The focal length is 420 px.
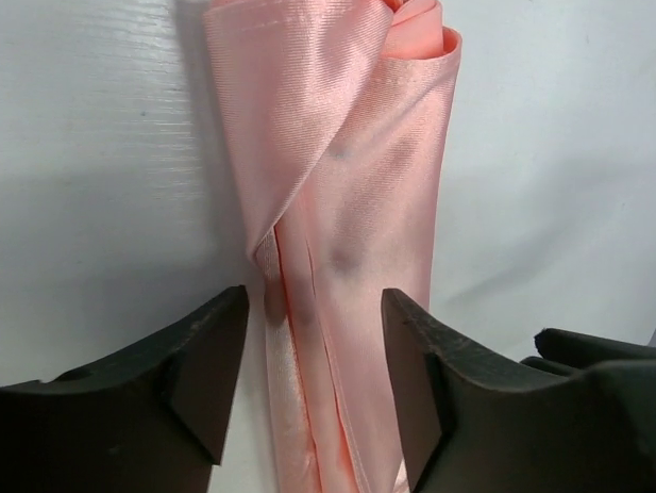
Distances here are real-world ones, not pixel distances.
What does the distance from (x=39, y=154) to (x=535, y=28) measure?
0.212 meters

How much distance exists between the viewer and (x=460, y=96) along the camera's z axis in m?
0.186

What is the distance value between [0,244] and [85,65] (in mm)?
52

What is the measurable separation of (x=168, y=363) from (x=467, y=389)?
0.056 metres

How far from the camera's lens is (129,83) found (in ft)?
0.366

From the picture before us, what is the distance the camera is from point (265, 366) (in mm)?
180

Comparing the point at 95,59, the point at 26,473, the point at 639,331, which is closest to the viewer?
the point at 26,473

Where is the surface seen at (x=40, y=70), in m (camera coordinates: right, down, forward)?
(-0.069, -0.042, 0.100)

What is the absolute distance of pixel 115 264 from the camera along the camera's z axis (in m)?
0.127

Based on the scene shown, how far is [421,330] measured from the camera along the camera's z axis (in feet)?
0.326

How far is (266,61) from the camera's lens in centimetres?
10.8

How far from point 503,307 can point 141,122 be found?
257mm

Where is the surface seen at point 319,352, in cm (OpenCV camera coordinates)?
(-0.3, 4.3, 16.6)

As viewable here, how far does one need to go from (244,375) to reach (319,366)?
0.108 feet

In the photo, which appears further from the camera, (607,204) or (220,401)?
(607,204)

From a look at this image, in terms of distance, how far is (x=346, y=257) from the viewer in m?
0.162

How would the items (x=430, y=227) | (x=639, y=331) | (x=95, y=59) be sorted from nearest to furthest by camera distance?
(x=95, y=59) → (x=430, y=227) → (x=639, y=331)

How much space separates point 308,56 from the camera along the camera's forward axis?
10.7cm

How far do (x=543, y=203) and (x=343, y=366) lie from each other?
0.178m

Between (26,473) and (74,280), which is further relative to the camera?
(74,280)

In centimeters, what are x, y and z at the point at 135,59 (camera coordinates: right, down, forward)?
(-5.1, -5.0, 11.0)

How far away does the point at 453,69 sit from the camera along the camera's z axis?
0.144 metres

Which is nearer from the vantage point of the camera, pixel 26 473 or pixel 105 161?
pixel 26 473
